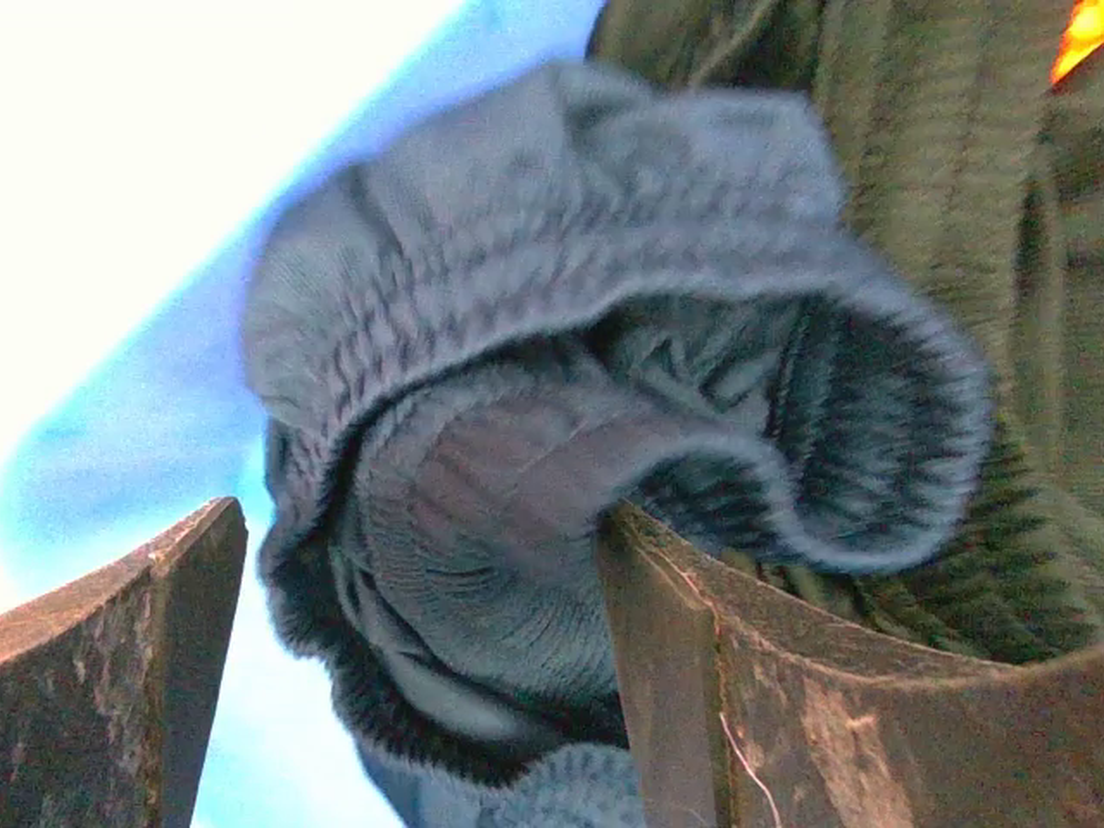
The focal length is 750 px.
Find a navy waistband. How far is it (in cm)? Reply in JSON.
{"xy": [544, 449], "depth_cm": 13.1}
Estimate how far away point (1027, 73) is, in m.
0.15
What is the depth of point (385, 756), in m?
0.16
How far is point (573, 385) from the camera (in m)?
0.14
